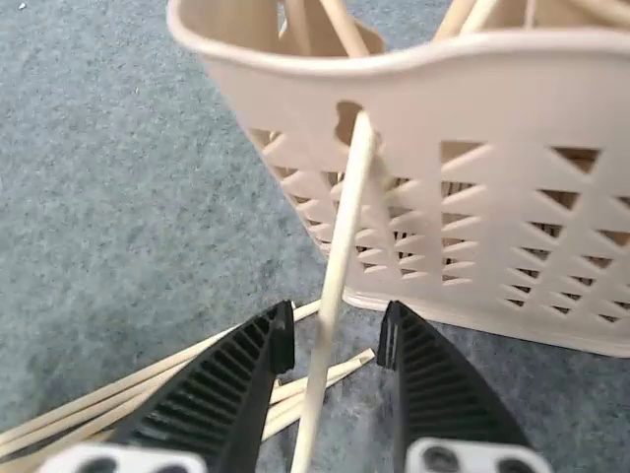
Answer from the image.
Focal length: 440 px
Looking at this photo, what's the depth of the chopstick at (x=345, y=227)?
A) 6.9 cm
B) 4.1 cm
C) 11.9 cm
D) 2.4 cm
C
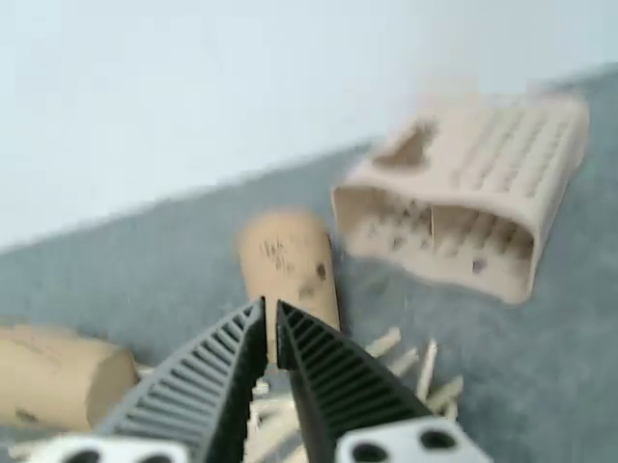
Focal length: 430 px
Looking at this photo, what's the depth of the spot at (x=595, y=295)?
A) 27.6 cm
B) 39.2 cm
A
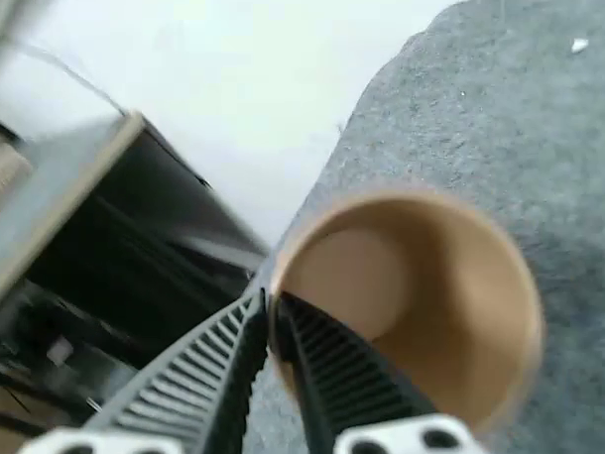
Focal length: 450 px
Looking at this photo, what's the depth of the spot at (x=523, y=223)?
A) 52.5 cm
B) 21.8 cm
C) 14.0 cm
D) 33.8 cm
B
